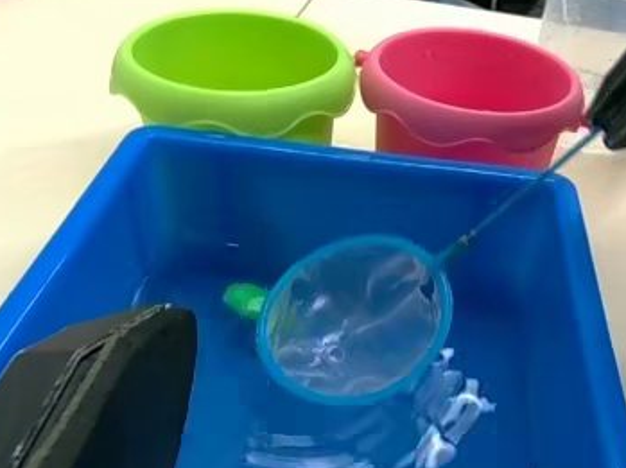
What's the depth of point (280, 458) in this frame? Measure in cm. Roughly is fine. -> Looks like 25 cm.
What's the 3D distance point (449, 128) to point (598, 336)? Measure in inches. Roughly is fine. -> Roughly 6 in.
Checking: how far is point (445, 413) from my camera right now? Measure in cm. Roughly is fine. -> Around 26 cm.
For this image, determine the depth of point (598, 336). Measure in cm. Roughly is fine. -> It's about 21 cm away.
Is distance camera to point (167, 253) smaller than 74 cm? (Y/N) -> Y
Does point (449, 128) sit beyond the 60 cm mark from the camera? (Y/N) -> N
